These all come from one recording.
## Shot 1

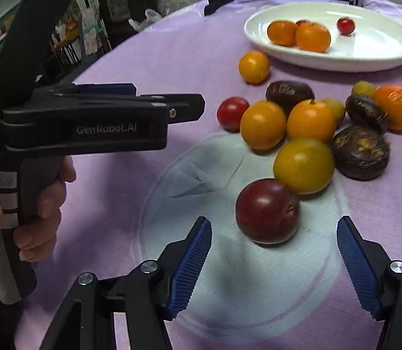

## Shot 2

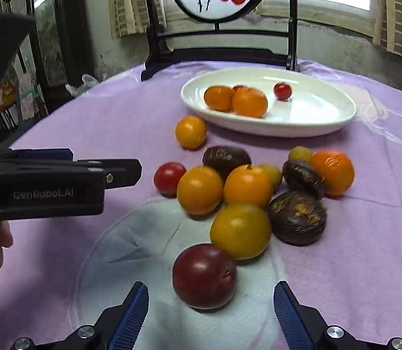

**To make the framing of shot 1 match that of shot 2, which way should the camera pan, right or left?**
right

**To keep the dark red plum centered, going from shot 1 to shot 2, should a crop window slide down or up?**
down

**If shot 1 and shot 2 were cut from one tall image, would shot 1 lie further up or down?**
down

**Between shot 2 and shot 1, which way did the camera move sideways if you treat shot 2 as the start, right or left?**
left

